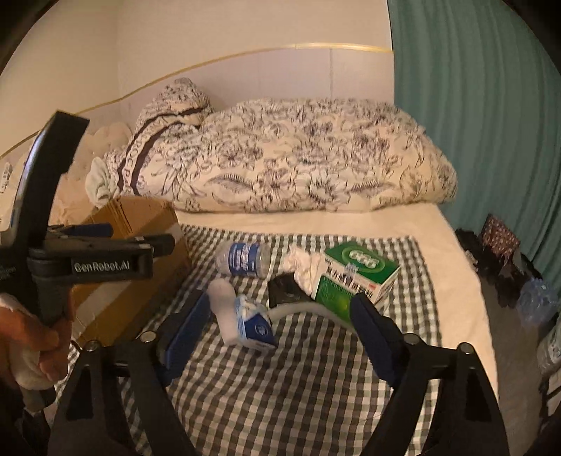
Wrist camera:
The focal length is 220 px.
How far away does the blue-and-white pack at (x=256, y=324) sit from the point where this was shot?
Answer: Roughly 26.8cm.
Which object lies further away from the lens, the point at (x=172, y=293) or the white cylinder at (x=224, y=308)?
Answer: Looks like the point at (x=172, y=293).
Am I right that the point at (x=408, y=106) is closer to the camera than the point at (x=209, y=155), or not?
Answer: No
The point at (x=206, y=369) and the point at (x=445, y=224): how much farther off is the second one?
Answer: 20.0cm farther.
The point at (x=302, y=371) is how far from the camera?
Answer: Approximately 23.5cm.
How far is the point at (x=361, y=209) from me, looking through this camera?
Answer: About 51.5cm.
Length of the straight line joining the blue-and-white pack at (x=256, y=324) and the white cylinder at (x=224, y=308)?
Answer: I'd say 5.4cm.
